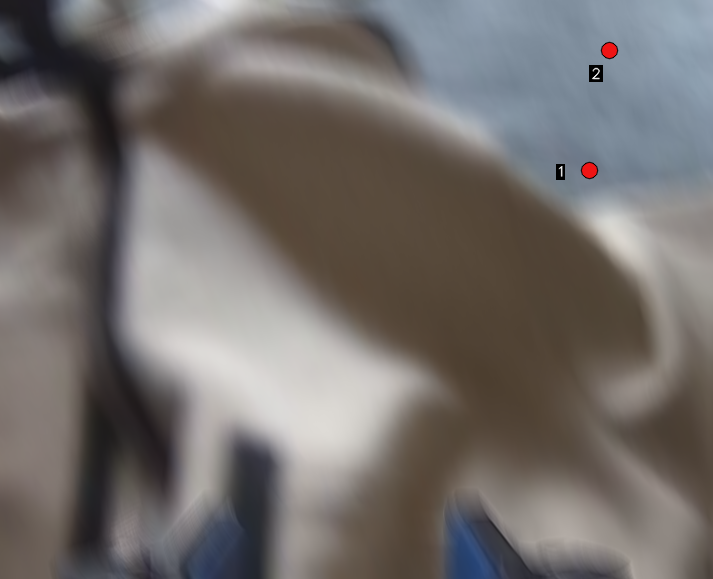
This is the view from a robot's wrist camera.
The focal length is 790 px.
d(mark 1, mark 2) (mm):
159
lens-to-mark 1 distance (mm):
394
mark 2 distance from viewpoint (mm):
506
